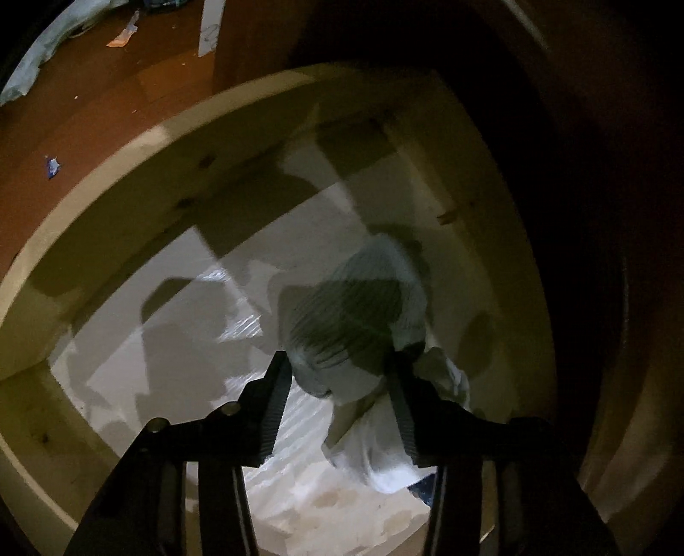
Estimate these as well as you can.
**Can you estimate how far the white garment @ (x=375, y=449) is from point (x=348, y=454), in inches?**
1.1 inches

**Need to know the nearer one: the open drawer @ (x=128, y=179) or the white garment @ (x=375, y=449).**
the open drawer

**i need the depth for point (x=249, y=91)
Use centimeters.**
6.5 centimeters

